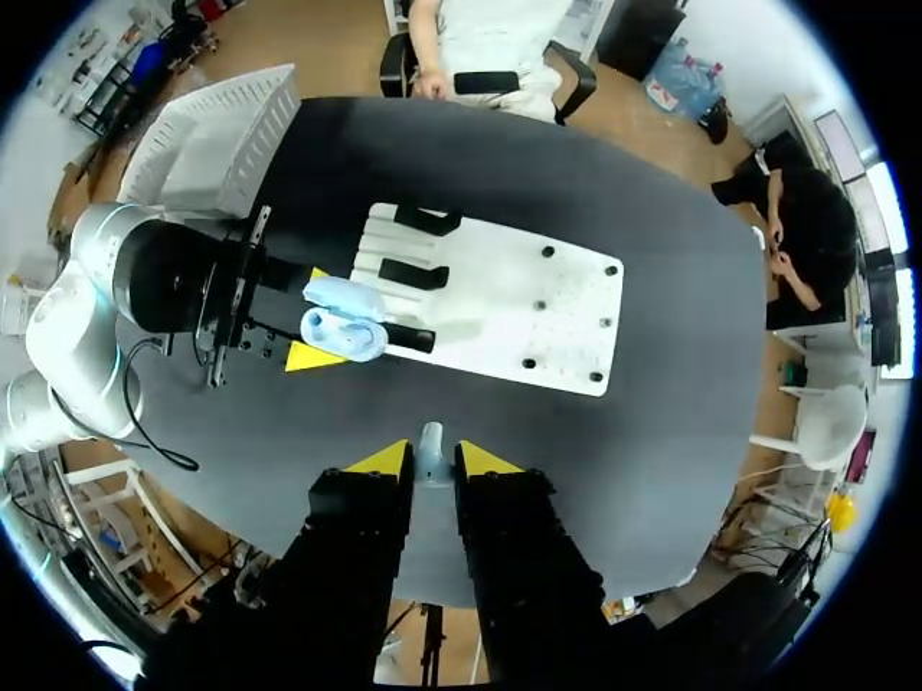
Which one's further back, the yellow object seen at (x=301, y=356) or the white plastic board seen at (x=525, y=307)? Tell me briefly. The white plastic board is deeper.
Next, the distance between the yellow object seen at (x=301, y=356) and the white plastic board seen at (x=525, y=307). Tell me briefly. 22.2 cm
